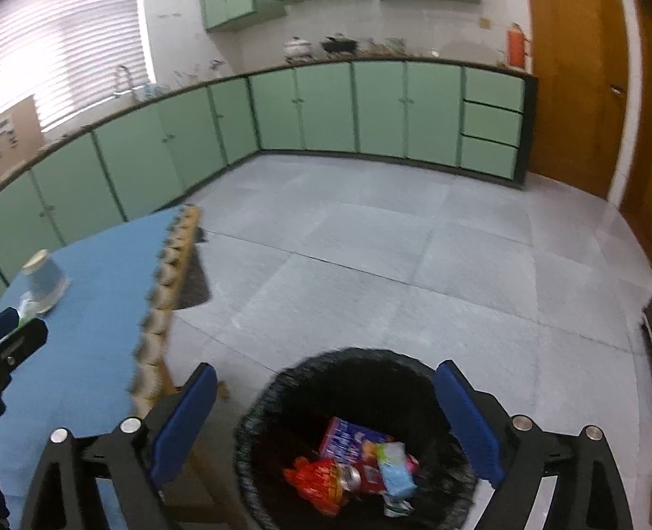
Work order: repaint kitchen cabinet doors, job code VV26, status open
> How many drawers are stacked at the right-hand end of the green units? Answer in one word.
Three
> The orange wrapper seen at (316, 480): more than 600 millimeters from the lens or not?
No
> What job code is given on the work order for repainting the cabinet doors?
VV26
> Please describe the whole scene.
This is a kitchen with a curved run of pale green units along white-tiled walls and a light grey tiled floor. In front, parts of a black and blue gripper reach in around a black-lined container holding colourful wrappers. On the left is a surface with a blue covering and a scalloped edge, and a brown door stands at the back right.
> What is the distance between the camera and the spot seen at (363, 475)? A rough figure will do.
Approx. 398 millimeters
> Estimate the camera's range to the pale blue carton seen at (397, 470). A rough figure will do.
Approx. 390 millimeters
